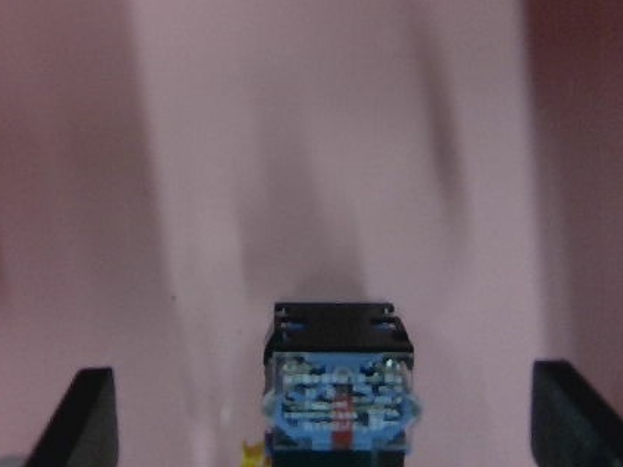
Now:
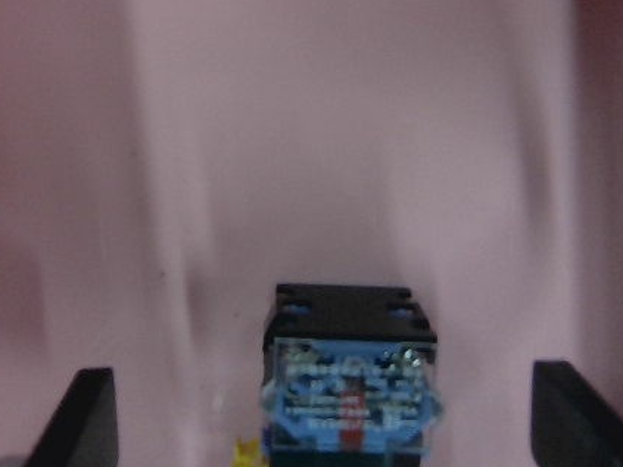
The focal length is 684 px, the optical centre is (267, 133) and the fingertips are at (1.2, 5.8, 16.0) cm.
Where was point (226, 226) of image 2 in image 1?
[227, 254]
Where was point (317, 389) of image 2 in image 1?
[310, 396]
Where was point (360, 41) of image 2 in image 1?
[340, 86]
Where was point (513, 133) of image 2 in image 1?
[476, 161]
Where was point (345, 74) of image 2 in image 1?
[328, 116]
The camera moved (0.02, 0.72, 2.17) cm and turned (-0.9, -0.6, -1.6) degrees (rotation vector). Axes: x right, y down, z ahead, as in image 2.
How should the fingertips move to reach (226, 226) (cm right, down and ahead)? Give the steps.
Same point in image 1: (227, 254)
Lens distortion: small
Corrected for the turn = (227, 254) rotated by (0.9, 0.6, 1.6) degrees = (231, 242)
Parallax in y = 242 - 226 = 16 px
Pixels from centre = 242 - 133 = 109 px
Depth = (focal length * move down - pixels from centre * move ahead) / parallax = (684 * 0.72 - 109 * 2.17) / 16 = (492.48 - 236.53) / 16 = 255.95 / 16 = 16.0 cm
Right of the camera = (x - centre x) * depth / focal length = (226 - 267) * 16.0 / 684 = -1.0 cm
Down from the camera = (y - centre y) * depth / focal length = (226 - 133) * 16.0 / 684 = 2.2 cm
Offset = (right, down, depth) - fingertips = (-1.0, 2.2, 16.0) - (1.2, 5.8, 16.0) = (-2.2, -3.6, 0.0) cm
Between the fingers? no
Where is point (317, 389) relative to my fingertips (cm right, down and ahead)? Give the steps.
Same point in image 1: (310, 396)
Lens distortion: small
Corrected for the turn = (310, 396) rotated by (0.9, 0.6, 1.6) degrees = (310, 385)
Parallax in x = 310 - 317 = -7 px, too small to triangulate
Depth ≈ 13.7 cm
Right of the camera = (x - centre x) * depth / focal length = (317 - 267) * 13.7 / 684 = 1.0 cm
Down from the camera = (y - centre y) * depth / focal length = (389 - 133) * 13.7 / 684 = 5.1 cm
Offset = (right, down, depth) - fingertips = (1.0, 5.1, 13.7) - (1.2, 5.8, 16.0) = (-0.2, -0.7, -2.3) cm
Between the fingers? yes
